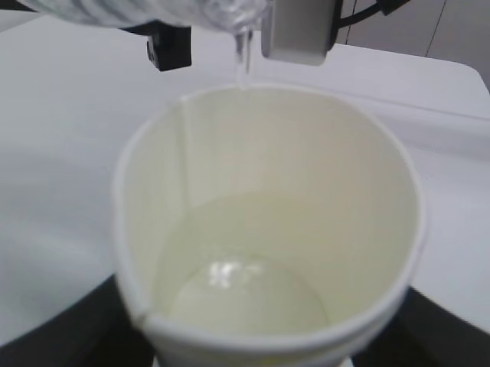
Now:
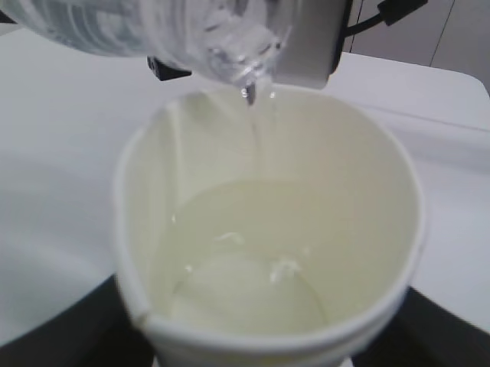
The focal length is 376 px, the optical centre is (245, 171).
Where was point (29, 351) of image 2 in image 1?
on the gripper
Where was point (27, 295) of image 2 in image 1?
[30, 293]
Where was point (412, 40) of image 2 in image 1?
[408, 30]
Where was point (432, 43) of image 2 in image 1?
[428, 33]
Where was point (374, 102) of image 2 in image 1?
[370, 93]
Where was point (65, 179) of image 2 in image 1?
[64, 178]
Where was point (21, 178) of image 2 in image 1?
[20, 178]
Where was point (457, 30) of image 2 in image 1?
[453, 19]
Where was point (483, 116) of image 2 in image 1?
[479, 105]
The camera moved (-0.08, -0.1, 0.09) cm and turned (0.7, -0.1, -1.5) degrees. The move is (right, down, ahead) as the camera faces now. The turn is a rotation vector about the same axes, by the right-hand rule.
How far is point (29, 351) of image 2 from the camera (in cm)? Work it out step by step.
Match in image 1: it moves with the camera, so can't triangulate
Depth ~ 6.5 cm
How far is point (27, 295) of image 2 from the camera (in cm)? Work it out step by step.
Match in image 1: (30, 293)
Lens distortion: small
Without the rotation = (30, 293) rotated by (-0.7, 0.1, 1.5) degrees = (27, 292)
Parallax in y = 292 - 295 = -3 px, too small to triangulate
Depth ~ 18.9 cm
